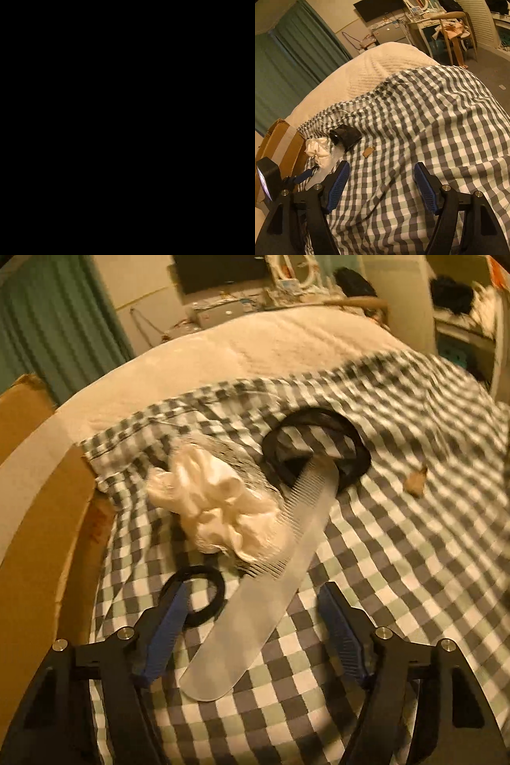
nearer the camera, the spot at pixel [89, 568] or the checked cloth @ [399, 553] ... The checked cloth @ [399, 553]
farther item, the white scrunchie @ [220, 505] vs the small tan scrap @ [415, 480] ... The small tan scrap
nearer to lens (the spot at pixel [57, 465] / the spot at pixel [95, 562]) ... The spot at pixel [57, 465]
